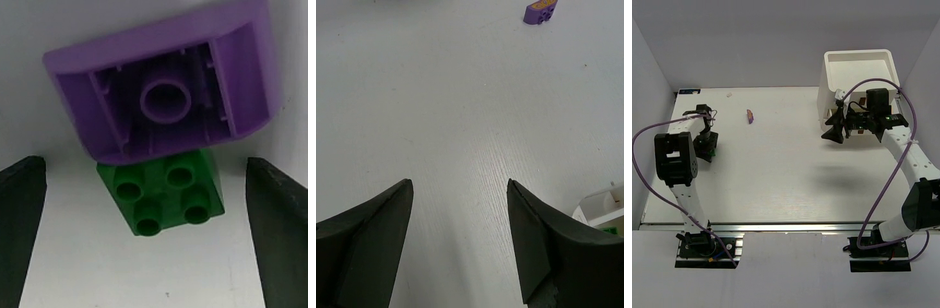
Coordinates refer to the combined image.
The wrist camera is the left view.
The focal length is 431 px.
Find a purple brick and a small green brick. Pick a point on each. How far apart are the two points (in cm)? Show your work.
Purple brick: at (167, 86), depth ≈ 11.8 cm
Small green brick: at (167, 192), depth ≈ 13.3 cm
Offset in the image plane ≈ 3.2 cm
Depth offset = 13.3 − 11.8 = 1.5 cm
Straight-line distance = √(offset in the image plane² + depth offset²) = √(3.2² + 1.5²) = 3.5 cm
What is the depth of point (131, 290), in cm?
18.9
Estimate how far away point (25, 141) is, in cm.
14.5
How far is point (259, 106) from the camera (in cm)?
11.6
